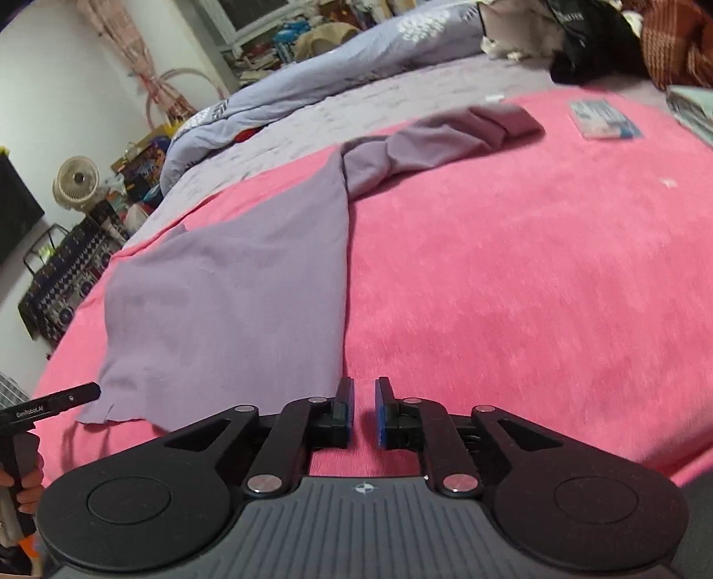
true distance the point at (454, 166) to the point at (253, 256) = 24.2 cm
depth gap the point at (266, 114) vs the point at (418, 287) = 72.5 cm
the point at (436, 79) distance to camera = 69.4 cm
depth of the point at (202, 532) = 3.9 cm
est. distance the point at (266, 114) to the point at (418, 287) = 103.4 cm
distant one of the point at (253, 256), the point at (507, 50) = the point at (507, 50)
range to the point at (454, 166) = 34.2 cm
